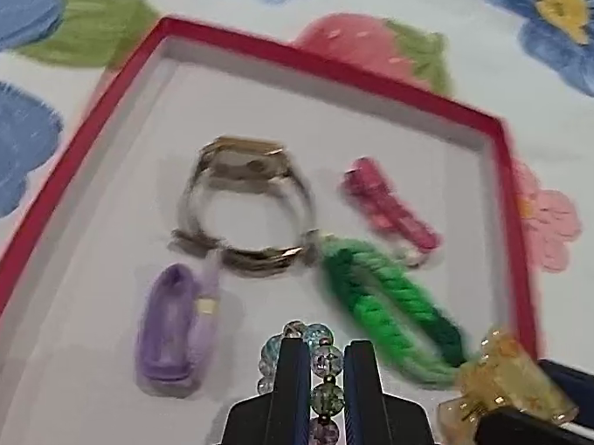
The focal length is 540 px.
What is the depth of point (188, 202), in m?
0.231
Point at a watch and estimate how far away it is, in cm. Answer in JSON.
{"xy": [245, 204], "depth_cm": 24.8}
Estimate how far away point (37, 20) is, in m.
0.257
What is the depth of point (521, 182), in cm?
32.5
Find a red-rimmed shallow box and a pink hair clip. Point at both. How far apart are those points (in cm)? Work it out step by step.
Red-rimmed shallow box: pixel (511, 204), depth ≈ 27.1 cm
Pink hair clip: pixel (389, 204), depth ≈ 26.2 cm
Gap across the image ≈ 6.7 cm
Depth gap = 27.1 - 26.2 = 0.9 cm
Total distance = √(gap across the image² + depth gap²) = √(6.7² + 0.9²) = 6.8 cm
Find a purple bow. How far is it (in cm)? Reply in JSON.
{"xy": [175, 335], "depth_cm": 19.3}
